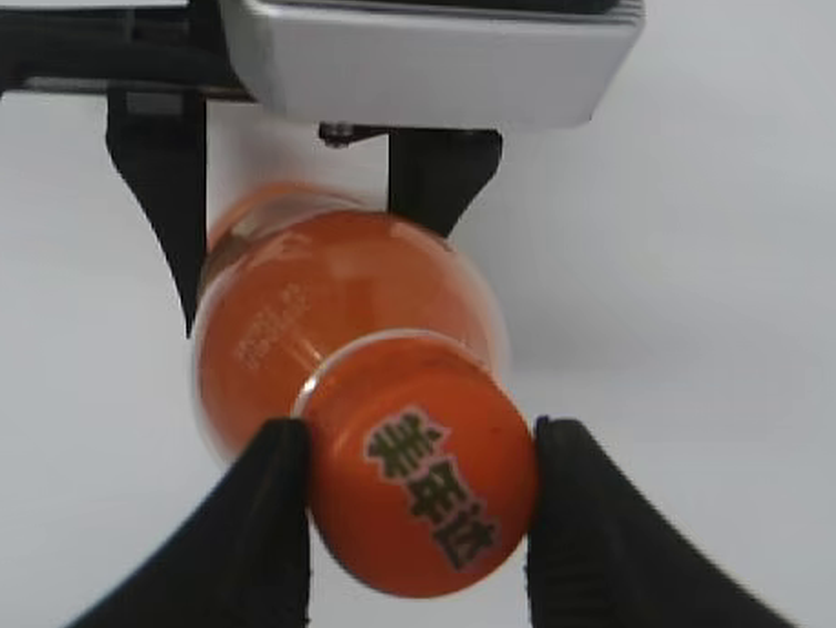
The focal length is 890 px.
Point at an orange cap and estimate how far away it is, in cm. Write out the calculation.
Location: (422, 486)
Edge pixels: (410, 337), (432, 595)
Size in the image = sqrt((432 - 410)^2 + (595 - 337)^2) = 259 px
Real size: about 3.3 cm
Depth = focal length * real size / size in the image = 890 * 3.3 / 259 = 11.3 cm
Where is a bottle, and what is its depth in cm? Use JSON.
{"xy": [345, 320], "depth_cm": 14.2}
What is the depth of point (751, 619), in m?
0.075
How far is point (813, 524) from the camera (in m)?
0.404
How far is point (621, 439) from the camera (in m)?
0.377
